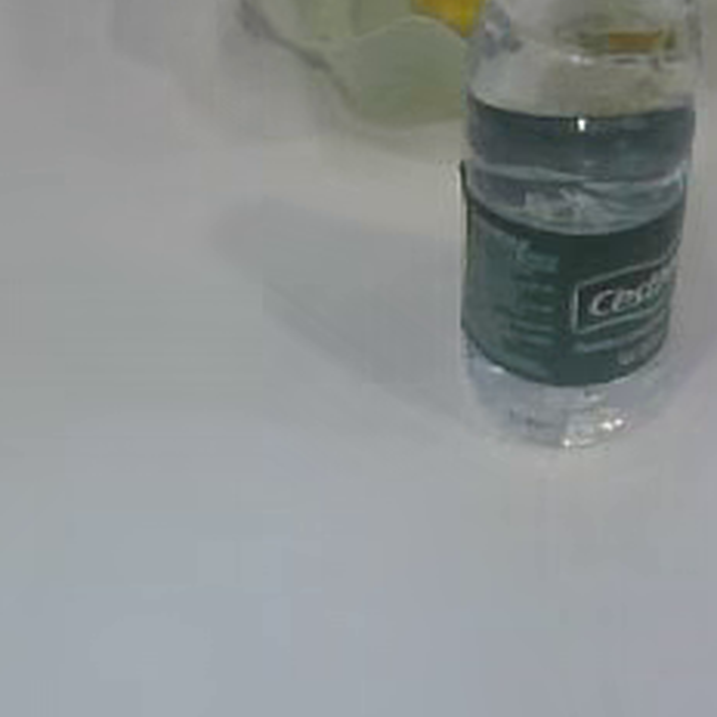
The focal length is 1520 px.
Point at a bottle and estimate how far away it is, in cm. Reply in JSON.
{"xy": [588, 35], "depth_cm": 35.1}
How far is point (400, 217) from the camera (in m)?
0.512
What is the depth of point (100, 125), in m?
0.545
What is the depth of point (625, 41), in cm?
35.4
